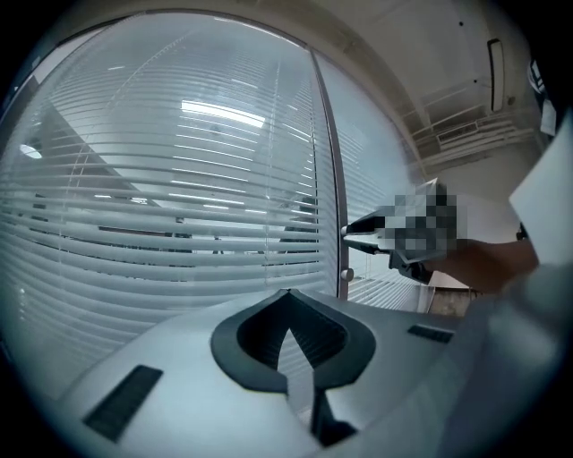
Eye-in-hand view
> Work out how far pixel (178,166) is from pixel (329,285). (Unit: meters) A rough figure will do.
0.36 meters
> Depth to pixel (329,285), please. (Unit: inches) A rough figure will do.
11 inches
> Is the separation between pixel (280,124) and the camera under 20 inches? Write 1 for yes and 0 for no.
1
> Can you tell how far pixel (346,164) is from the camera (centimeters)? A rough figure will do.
35 centimeters
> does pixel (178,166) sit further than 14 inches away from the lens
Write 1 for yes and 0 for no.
0
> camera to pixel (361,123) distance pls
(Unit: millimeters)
469 millimeters
